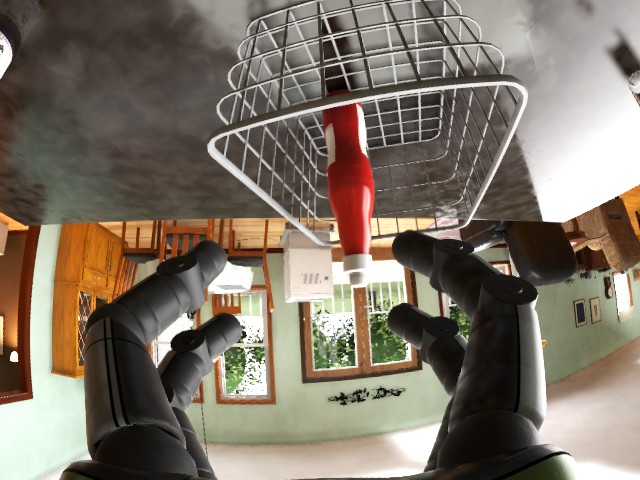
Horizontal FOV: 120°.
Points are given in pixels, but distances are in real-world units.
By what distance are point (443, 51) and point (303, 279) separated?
10.581 ft

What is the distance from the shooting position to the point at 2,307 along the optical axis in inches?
103.72

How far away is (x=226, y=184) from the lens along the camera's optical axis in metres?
0.56

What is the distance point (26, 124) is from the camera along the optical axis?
282mm

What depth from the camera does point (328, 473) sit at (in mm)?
2810

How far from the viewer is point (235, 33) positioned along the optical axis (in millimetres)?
244

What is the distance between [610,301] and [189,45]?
30.957 ft

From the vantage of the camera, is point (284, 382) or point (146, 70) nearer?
point (146, 70)

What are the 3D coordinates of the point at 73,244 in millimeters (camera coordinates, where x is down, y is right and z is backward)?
(52, -2840, -2708)

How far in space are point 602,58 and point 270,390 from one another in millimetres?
4662

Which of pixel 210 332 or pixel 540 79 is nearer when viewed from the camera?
pixel 210 332

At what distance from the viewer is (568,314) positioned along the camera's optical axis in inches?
196.68

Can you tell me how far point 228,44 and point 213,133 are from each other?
15.3 centimetres

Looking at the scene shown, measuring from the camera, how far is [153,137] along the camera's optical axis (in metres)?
0.39

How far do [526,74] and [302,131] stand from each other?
32.2 cm

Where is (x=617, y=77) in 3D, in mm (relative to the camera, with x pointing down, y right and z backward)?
(-232, 424, -238)

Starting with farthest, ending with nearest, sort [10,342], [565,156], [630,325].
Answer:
[630,325], [10,342], [565,156]

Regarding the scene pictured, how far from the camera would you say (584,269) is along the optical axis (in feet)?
16.20

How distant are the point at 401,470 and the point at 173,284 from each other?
3818 mm

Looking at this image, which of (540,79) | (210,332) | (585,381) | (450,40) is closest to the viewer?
(210,332)

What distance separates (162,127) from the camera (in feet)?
1.22

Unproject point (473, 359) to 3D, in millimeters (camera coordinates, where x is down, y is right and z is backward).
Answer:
(25, 32, -55)

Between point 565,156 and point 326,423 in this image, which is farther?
point 326,423
